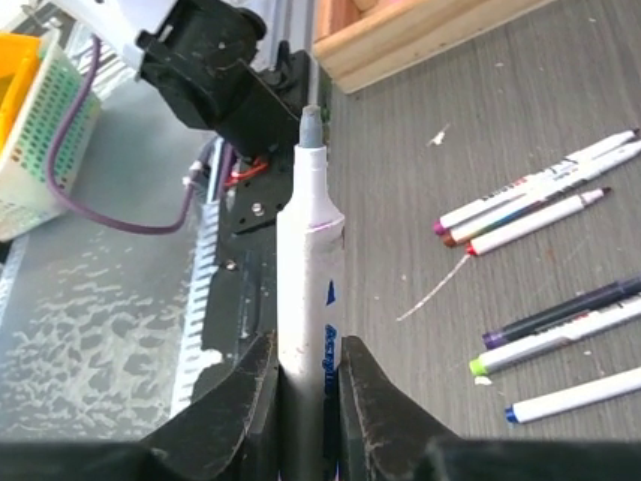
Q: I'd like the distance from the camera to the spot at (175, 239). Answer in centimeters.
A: ~57.1 cm
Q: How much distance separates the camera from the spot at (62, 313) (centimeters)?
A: ~63.0 cm
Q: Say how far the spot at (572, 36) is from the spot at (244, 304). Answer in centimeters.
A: ~30.7 cm
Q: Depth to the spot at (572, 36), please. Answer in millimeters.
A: ~412 mm
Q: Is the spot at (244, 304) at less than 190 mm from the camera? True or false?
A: false
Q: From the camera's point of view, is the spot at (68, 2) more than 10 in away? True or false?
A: true
